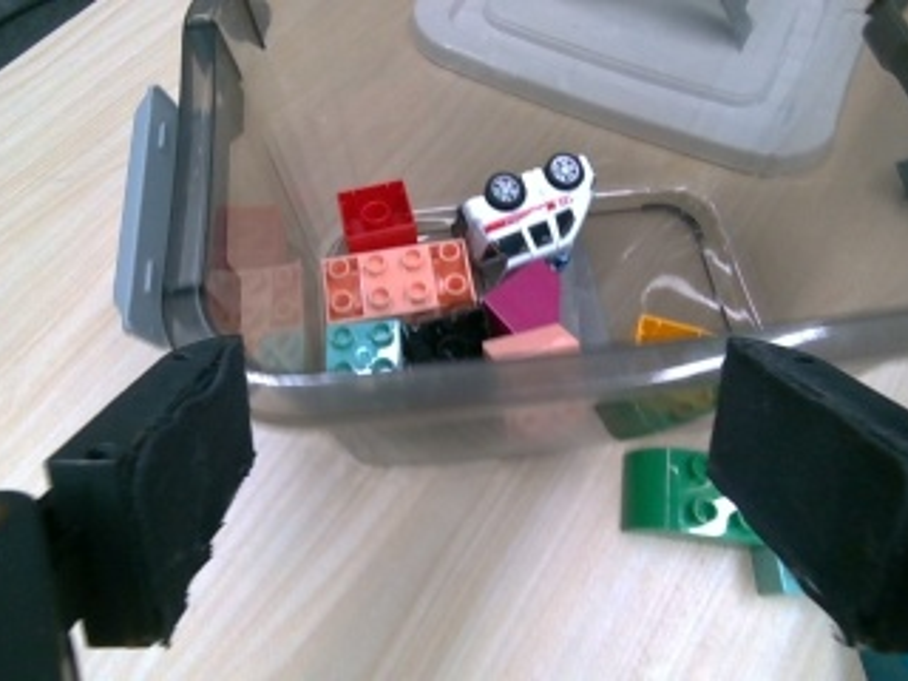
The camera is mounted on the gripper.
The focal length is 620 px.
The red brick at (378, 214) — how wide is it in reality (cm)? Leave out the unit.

3.2

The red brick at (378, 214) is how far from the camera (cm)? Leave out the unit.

28.4

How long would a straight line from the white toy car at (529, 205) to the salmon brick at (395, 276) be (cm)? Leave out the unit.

6.4

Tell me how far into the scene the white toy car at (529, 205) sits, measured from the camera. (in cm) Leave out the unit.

25.9

